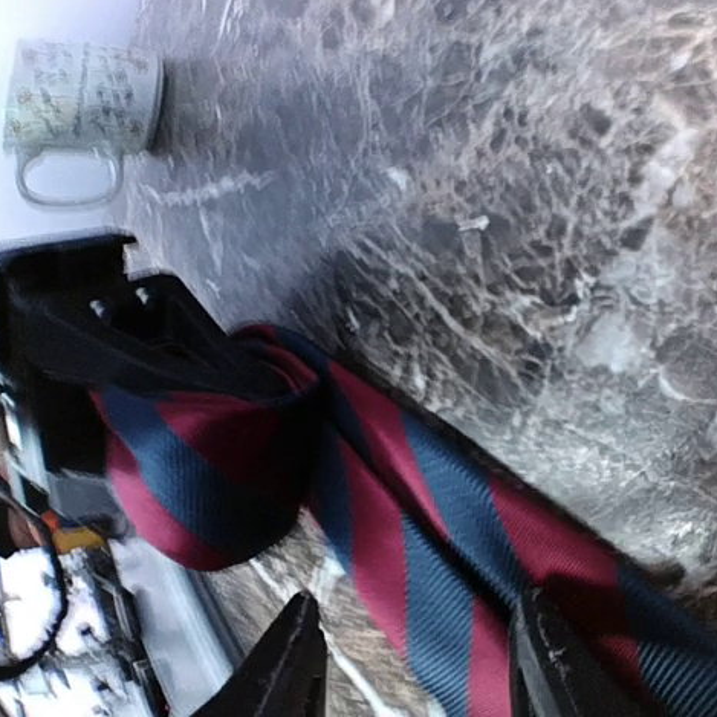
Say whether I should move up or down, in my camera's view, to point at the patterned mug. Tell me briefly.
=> Up.
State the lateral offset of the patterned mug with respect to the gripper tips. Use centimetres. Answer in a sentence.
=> My estimate is 23.5 centimetres to the left.
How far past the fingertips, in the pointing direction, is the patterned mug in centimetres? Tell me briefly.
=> 26.7 centimetres from the fingertips.
